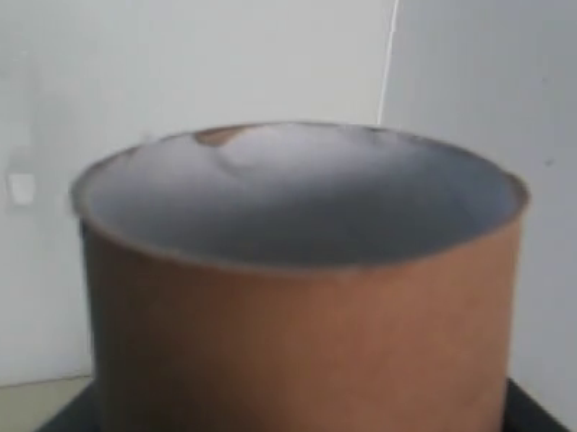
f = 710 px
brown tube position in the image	(298, 356)
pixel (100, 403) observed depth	9cm.
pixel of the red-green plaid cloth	Red-green plaid cloth not visible.
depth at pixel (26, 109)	63cm.
